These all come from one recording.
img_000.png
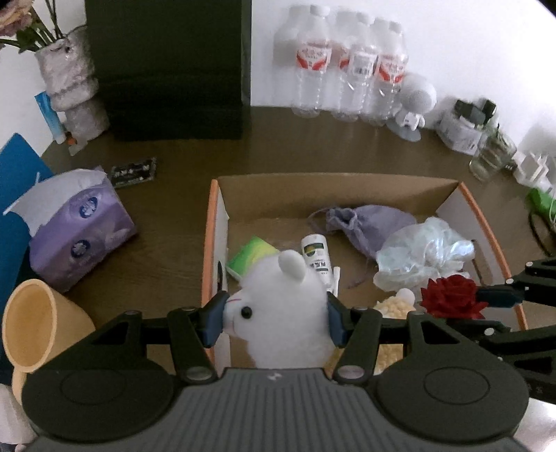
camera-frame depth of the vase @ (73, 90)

approx. 12.0 inches

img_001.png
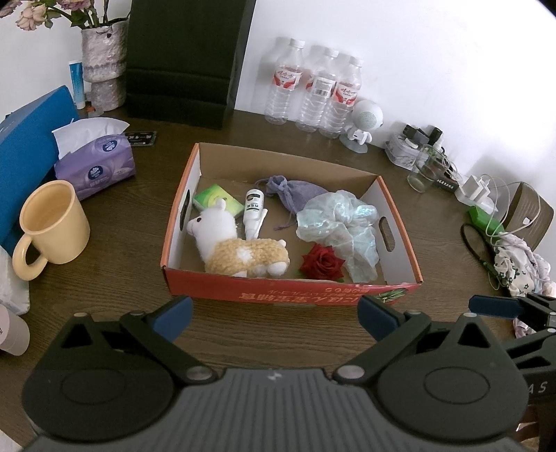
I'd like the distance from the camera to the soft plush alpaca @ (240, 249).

approx. 11.6 inches

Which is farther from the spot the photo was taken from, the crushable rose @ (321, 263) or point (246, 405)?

the crushable rose @ (321, 263)

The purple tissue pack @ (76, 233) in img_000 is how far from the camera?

approx. 8.6 inches

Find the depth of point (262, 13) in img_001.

approx. 16.7 inches

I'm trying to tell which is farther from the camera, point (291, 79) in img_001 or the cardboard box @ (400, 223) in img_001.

point (291, 79) in img_001

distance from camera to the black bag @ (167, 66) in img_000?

approx. 11.7 inches

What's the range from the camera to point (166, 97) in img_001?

approx. 18.8 inches

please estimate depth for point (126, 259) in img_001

approx. 12.2 inches

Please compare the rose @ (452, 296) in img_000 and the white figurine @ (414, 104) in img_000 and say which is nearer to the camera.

the rose

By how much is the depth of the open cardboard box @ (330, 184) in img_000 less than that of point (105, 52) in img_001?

3.9 inches

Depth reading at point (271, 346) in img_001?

approx. 11.5 inches

